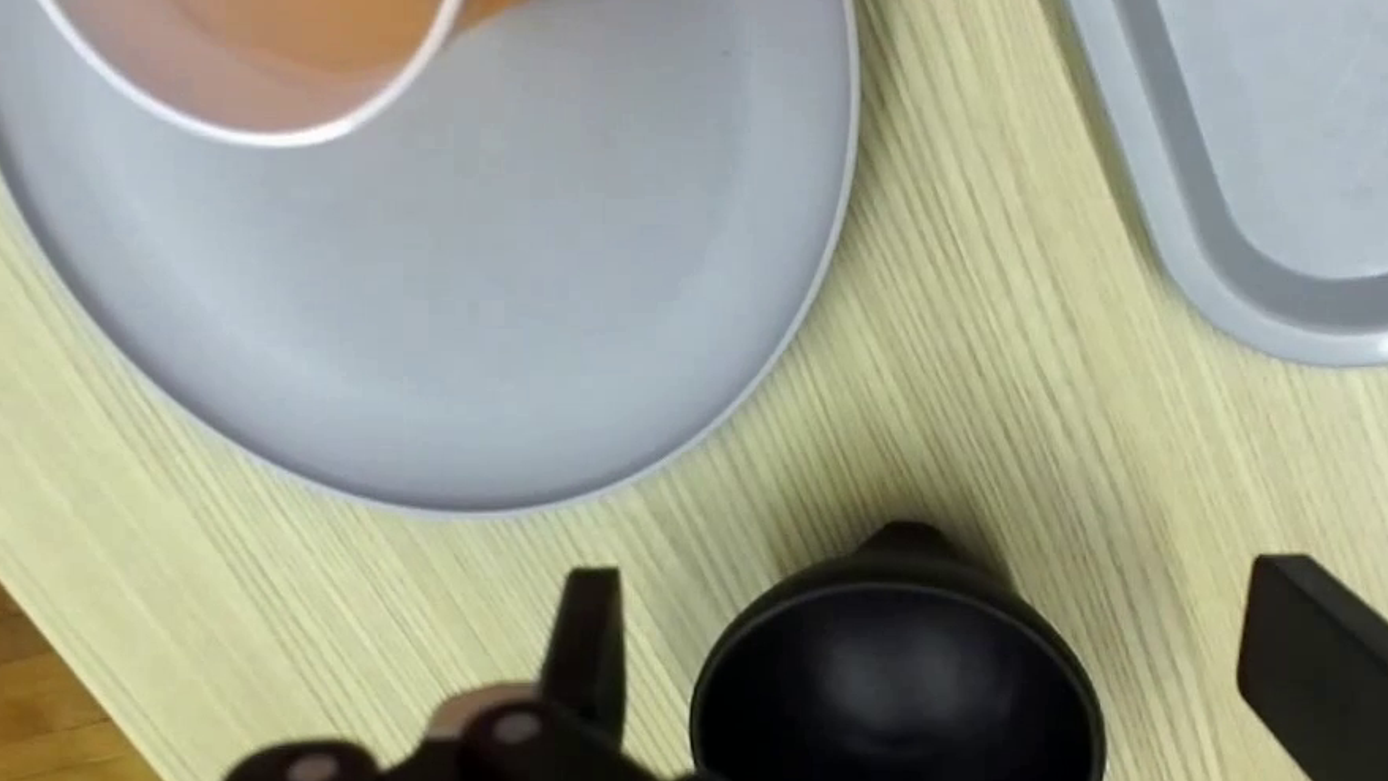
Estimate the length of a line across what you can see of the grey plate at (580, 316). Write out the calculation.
Real size ≈ 25.9 cm
Edge pixels: (22, 216), (844, 216)
Size in pixels = 844 - 22 = 822 px
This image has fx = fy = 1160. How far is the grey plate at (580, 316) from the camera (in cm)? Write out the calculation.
Distance from the camera = focal length * real size / size in pixels = 1160 * 25.9 / 822 = 36.5 cm
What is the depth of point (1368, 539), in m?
0.35
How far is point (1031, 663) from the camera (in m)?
0.34
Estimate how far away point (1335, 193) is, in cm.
30.6
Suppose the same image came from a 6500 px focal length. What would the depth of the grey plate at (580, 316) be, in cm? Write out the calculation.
Distance from the camera = focal length * real size / size in pixels = 6500 * 25.9 / 822 = 204.8 cm
